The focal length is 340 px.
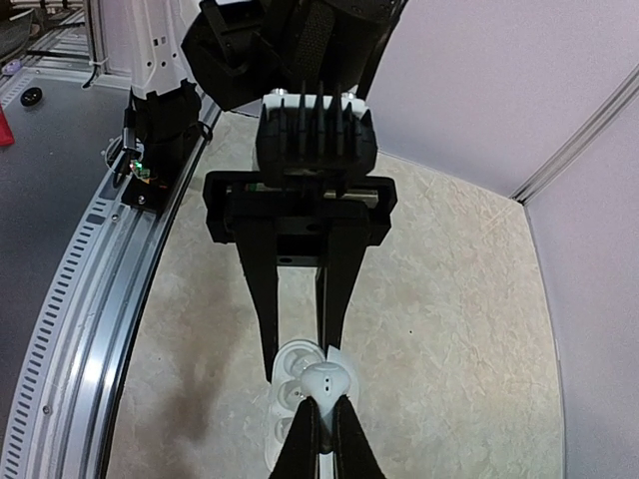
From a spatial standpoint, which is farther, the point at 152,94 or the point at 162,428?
the point at 152,94

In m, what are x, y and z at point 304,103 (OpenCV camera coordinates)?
(-0.005, -0.039, 0.092)

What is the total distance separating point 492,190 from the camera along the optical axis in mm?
774

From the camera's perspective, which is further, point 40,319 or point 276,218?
point 40,319

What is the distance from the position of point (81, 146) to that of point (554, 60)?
0.847 metres

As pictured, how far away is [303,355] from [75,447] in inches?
13.73

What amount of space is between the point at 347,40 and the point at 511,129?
0.612 m

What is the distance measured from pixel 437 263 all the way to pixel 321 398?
49.9 cm

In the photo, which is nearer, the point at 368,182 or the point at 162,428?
the point at 368,182

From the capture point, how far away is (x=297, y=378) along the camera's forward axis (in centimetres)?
13.7

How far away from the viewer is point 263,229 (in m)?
0.158

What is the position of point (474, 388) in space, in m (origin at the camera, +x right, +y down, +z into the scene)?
(0.233, 0.228, 0.446)

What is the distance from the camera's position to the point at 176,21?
12.35 inches

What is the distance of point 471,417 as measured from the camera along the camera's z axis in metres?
0.420

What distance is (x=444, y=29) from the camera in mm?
467

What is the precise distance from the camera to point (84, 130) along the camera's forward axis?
0.477 metres

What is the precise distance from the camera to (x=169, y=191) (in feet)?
1.525

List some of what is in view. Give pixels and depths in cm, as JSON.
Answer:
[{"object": "white earbud", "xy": [328, 383], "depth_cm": 9.1}, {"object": "open case", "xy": [291, 394], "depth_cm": 13.4}]
